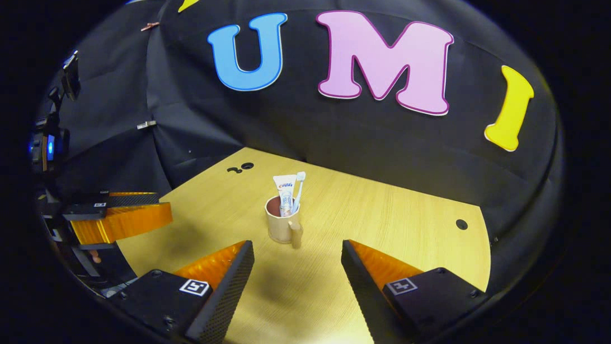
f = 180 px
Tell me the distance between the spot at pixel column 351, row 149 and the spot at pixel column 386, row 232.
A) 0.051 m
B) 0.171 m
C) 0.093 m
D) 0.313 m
D
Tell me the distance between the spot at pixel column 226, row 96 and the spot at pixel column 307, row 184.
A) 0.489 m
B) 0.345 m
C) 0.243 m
A
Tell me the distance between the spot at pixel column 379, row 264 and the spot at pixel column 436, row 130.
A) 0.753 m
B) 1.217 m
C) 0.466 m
C
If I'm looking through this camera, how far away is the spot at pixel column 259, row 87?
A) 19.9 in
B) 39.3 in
A
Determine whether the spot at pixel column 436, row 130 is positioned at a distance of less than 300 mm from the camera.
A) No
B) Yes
A
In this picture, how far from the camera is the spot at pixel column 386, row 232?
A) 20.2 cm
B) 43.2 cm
B
